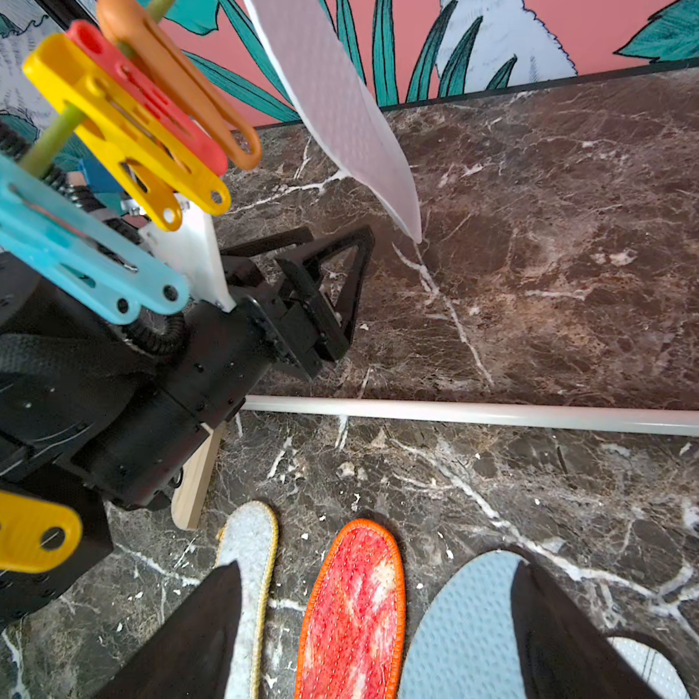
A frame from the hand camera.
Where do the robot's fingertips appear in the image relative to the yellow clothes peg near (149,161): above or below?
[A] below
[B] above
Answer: A
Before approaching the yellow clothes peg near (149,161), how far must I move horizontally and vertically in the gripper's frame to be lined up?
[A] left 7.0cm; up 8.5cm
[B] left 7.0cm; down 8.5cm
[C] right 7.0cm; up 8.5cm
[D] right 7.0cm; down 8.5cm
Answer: A
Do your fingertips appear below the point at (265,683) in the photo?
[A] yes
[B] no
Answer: B
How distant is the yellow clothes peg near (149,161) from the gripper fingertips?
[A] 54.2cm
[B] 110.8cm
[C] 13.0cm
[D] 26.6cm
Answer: C
